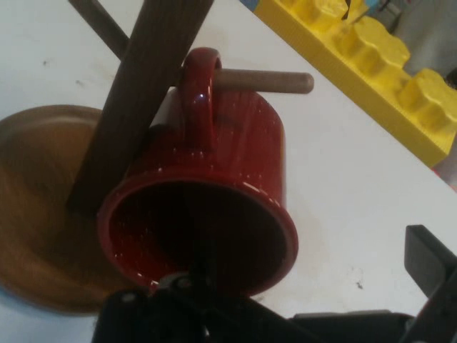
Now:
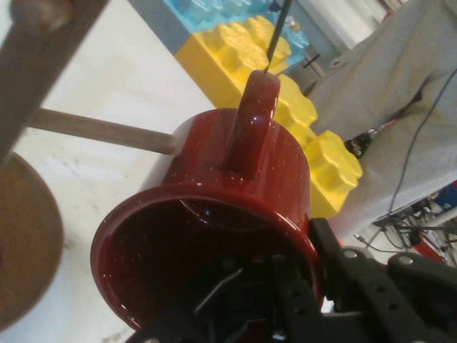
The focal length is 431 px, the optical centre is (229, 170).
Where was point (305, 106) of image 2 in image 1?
[395, 45]
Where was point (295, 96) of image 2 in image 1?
[382, 37]
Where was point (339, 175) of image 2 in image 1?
[445, 114]
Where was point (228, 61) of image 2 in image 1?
[304, 13]
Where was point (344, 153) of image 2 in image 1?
[446, 89]
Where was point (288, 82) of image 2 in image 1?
[372, 23]
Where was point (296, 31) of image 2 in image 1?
out of view
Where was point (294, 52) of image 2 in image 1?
out of view
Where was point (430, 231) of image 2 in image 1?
out of view
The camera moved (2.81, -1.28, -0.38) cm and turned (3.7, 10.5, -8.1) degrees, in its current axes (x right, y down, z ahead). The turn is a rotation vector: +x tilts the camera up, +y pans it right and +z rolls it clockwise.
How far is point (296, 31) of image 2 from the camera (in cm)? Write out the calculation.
Match in image 1: out of view, so can't triangulate
Depth ≈ 112.4 cm
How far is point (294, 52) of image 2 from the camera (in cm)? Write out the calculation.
Match in image 1: out of view, so can't triangulate
Depth ≈ 107.6 cm
